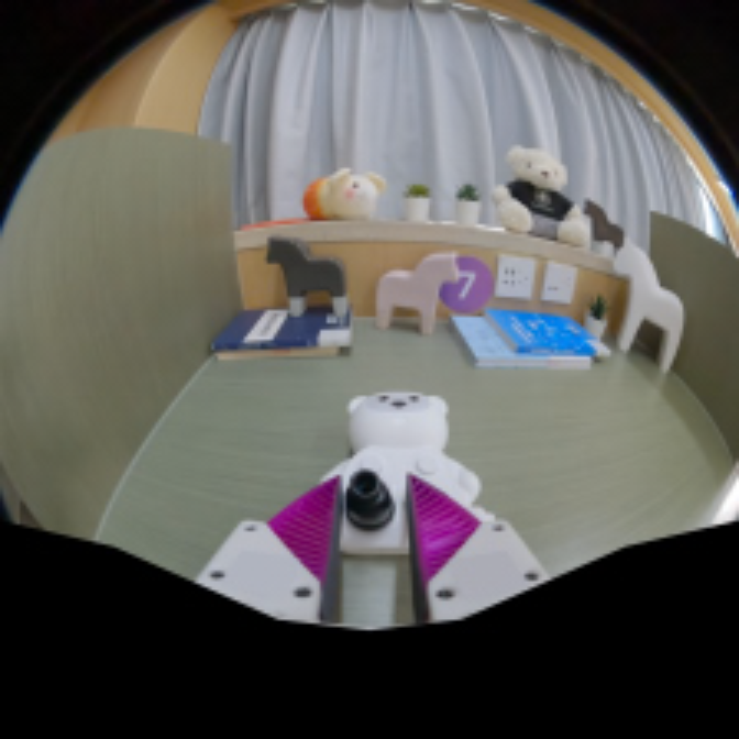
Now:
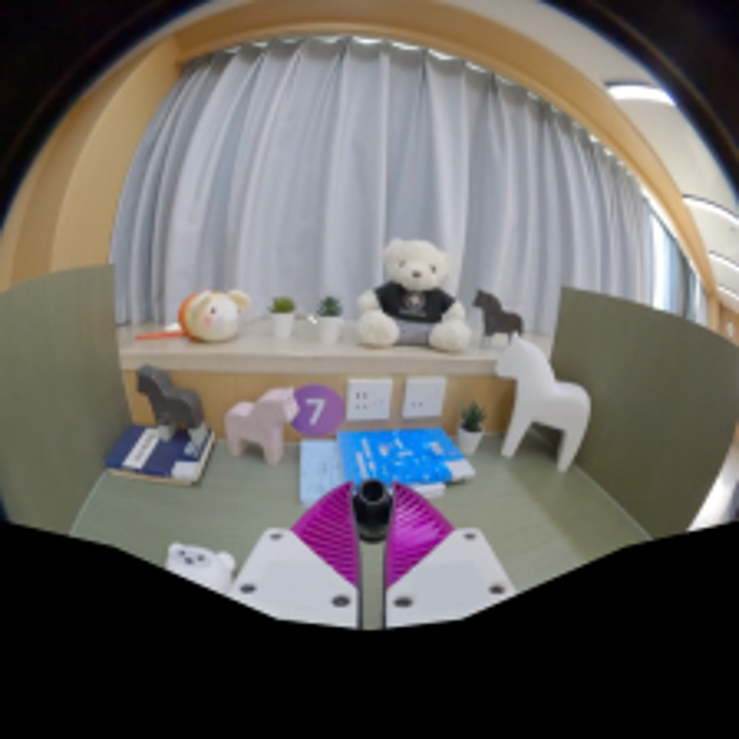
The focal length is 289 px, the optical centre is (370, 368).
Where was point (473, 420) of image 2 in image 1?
[599, 309]
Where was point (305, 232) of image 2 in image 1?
[412, 142]
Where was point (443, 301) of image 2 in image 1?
[564, 203]
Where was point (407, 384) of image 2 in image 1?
[547, 267]
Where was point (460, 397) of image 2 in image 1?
[584, 289]
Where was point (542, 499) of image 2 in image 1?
[658, 387]
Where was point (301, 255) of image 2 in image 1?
[411, 162]
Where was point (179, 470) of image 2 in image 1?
[326, 336]
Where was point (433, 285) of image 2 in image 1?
[556, 187]
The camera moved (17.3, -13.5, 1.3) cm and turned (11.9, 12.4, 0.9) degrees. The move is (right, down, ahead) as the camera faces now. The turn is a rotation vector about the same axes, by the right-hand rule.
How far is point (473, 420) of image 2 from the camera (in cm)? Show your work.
Same point in image 1: (599, 309)
Lens distortion: too large to triangulate
Depth ≈ 57.9 cm
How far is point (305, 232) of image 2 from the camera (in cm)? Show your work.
Same point in image 1: (412, 142)
Lens distortion: too large to triangulate
Depth ≈ 88.2 cm
